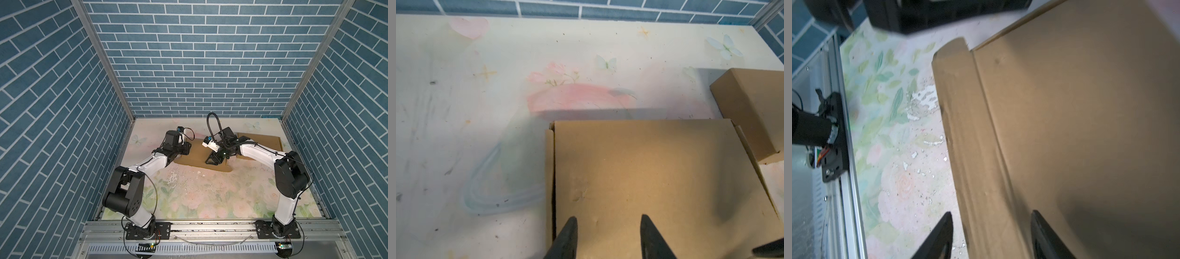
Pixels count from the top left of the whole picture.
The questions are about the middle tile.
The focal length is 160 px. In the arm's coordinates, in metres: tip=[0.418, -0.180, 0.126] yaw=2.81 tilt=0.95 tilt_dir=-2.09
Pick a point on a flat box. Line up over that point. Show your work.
Flat box: at (656, 172)
Where the gripper would land: (589, 220)
Gap right in the image: about 0.076 m
Gap up in the image: about 0.044 m
Image right, in the arm's axes = (cos(yaw), sin(yaw)) = (cos(2.81), sin(2.81)) = (-0.946, 0.326)
Image up, in the arm's axes = (-sin(yaw), cos(yaw)) = (-0.326, -0.946)
Move = gap right * image right + gap up * image up = 0.076 * (-0.946, 0.326) + 0.044 * (-0.326, -0.946) = (-0.086, -0.017) m
Target = tip + move = (0.418, -0.180) + (-0.086, -0.017) = (0.332, -0.197) m
Length of the move = sqrt((-0.086)^2 + (-0.017)^2) = 0.088 m
Lined up already (within 0.02 m)? 0.088 >= 0.02, so no
